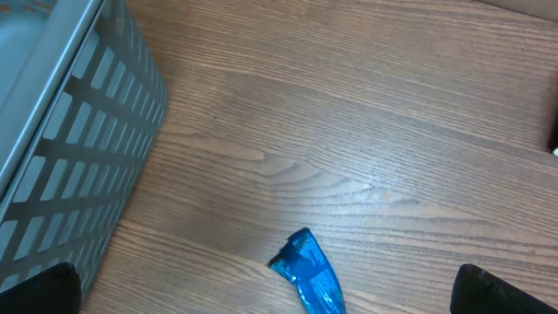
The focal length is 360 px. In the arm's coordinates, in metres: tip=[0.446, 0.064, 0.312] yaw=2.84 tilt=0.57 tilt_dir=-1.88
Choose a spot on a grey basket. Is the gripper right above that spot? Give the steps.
Grey basket: at (38, 93)
Where the gripper would land: (258, 220)
Gap right in the picture ≈ -0.094 m
Gap up in the picture ≈ 0.066 m
Picture right, in the arm's axes = (cos(yaw), sin(yaw)) = (cos(2.84), sin(2.84)) = (-0.955, 0.297)
Picture up, in the arm's axes = (-sin(yaw), cos(yaw)) = (-0.297, -0.955)
Move = gap right × picture right + gap up × picture up = -0.094 × (-0.955, 0.297) + 0.066 × (-0.297, -0.955) = (0.070, -0.091) m
Target = tip + move = (0.446, 0.064) + (0.070, -0.091) = (0.516, -0.027) m
Length of the move = √(0.070² + (-0.091)²) = 0.115 m
Lined up (within 0.02 m)? 0.115 ≥ 0.02, so no
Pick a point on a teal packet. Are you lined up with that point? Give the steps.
Teal packet: at (300, 263)
Where the gripper would land: (258, 220)
Gap right in the picture ≈ 0.046 m
Gap up in the picture ≈ -0.044 m
Picture right, in the arm's axes = (cos(yaw), sin(yaw)) = (cos(2.84), sin(2.84)) = (-0.955, 0.297)
Picture up, in the arm's axes = (-sin(yaw), cos(yaw)) = (-0.297, -0.955)
Move = gap right × picture right + gap up × picture up = 0.046 × (-0.955, 0.297) + (-0.044) × (-0.297, -0.955) = (-0.031, 0.056) m
Target = tip + move = (0.446, 0.064) + (-0.031, 0.056) = (0.415, 0.120) m
Length of the move = √((-0.031)² + 0.056²) = 0.064 m
Lined up (within 0.02 m)? 0.064 ≥ 0.02, so no
